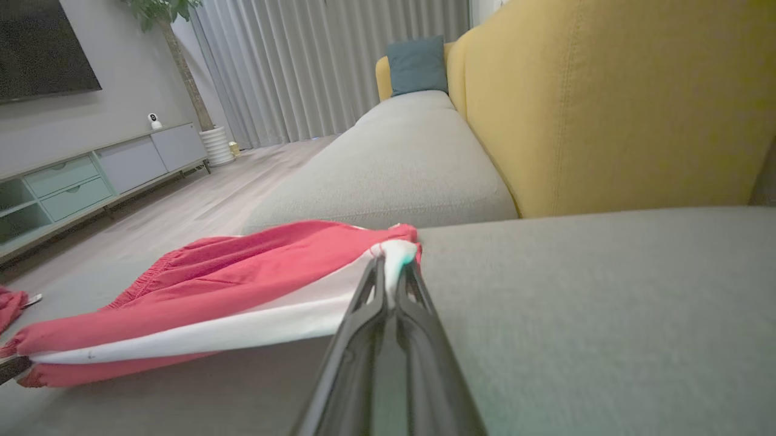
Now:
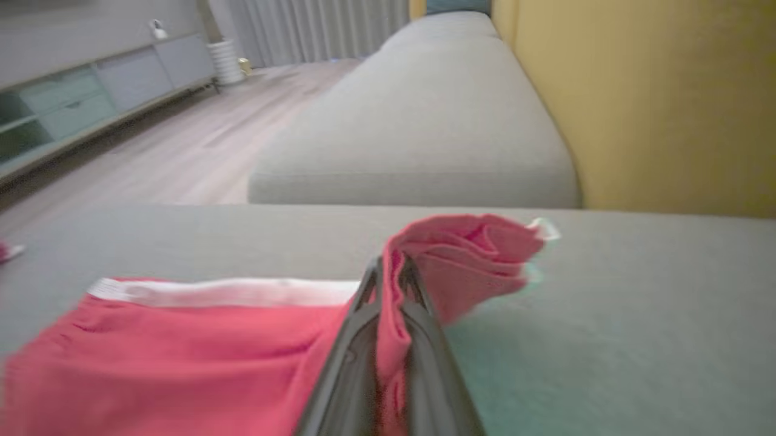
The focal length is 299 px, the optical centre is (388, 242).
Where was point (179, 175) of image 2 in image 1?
[172, 246]
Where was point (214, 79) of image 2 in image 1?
[206, 161]
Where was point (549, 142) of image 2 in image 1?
[488, 179]
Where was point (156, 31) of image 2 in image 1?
[153, 123]
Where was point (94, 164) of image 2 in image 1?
[87, 243]
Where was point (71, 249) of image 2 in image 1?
[89, 290]
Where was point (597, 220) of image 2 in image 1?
[514, 222]
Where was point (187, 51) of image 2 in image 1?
[181, 138]
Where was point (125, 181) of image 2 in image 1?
[119, 256]
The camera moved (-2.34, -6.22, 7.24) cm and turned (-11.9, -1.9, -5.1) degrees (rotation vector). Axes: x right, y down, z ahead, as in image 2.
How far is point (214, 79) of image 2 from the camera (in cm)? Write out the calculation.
Same point in image 1: (206, 161)
Lens distortion: small
Corrected for the turn = (206, 161) rotated by (11.9, 1.9, 5.1) degrees = (215, 75)
Shift in y = 75 − 79 = -4 px, too small to triangulate
Estimated depth ≈ 266.4 cm
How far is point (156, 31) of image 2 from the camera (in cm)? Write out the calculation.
Same point in image 1: (153, 123)
Lens distortion: too large to triangulate
Estimated depth ≈ 232.6 cm
